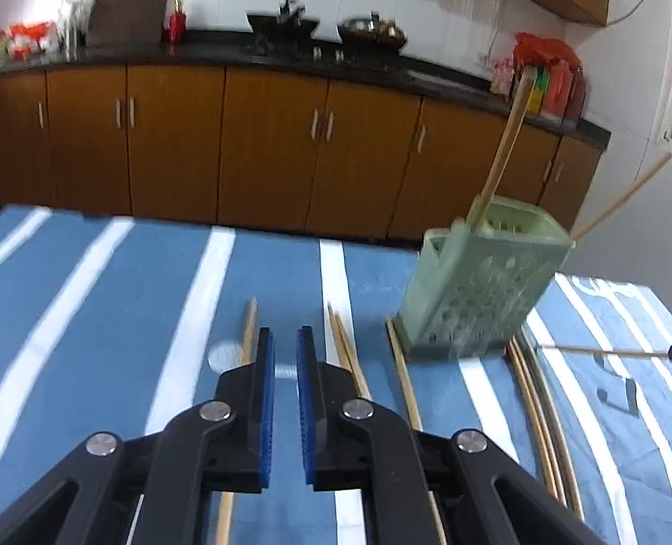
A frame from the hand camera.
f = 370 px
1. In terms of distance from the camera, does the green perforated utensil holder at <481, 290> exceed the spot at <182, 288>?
no
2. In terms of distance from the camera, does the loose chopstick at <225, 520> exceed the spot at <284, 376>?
no
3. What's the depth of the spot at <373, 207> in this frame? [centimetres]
about 156.1cm
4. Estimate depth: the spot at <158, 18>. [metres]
about 1.296m
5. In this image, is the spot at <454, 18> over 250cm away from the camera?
no
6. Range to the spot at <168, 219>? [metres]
about 1.438m
